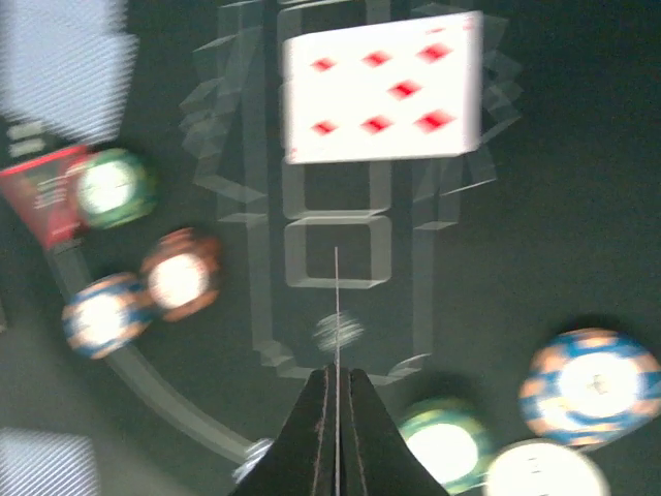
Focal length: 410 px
The span of the card seen at (379, 92) along its longest direction is 9.5 centimeters.
The real width of the card seen at (379, 92) is roughly 6.3 centimeters.
